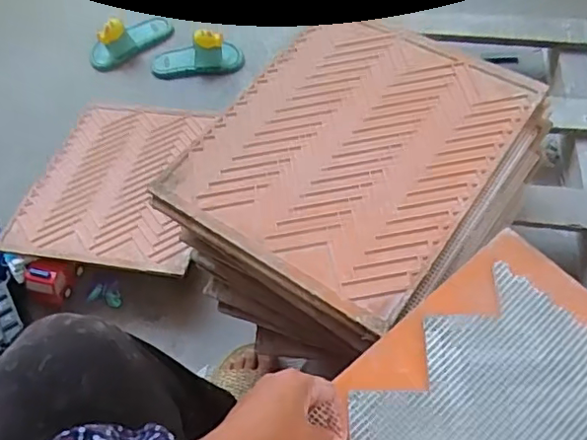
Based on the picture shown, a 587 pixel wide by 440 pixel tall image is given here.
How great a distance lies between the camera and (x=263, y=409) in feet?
1.217

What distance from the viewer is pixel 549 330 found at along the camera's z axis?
18.53 inches

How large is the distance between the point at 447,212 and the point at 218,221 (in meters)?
0.224

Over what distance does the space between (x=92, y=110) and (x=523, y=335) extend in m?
0.740

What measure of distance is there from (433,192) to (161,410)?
0.335 m

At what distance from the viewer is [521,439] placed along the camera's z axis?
0.442 m

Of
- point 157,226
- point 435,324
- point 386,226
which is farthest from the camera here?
point 157,226

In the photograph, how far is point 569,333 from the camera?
1.535 ft

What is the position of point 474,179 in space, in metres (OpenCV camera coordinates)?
(0.179, -0.041, 0.579)

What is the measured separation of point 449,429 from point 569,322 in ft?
0.431

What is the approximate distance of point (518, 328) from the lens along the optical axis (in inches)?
18.70

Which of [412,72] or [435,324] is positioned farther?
[412,72]

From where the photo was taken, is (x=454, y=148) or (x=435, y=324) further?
(x=454, y=148)

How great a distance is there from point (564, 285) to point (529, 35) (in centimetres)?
55.9

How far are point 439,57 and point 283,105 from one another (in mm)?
184

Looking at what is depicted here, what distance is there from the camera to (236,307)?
2.283ft

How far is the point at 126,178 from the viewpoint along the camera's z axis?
0.827m

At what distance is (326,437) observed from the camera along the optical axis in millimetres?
415

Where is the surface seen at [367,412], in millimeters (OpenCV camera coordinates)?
(57, 150, 449)

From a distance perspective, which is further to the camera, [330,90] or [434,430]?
[330,90]

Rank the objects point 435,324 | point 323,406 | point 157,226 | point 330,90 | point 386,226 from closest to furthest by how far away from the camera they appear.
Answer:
point 323,406 → point 435,324 → point 386,226 → point 330,90 → point 157,226

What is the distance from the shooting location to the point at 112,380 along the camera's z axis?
14.10 inches

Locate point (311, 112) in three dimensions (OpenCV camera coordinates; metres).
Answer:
(0.019, -0.117, 0.630)
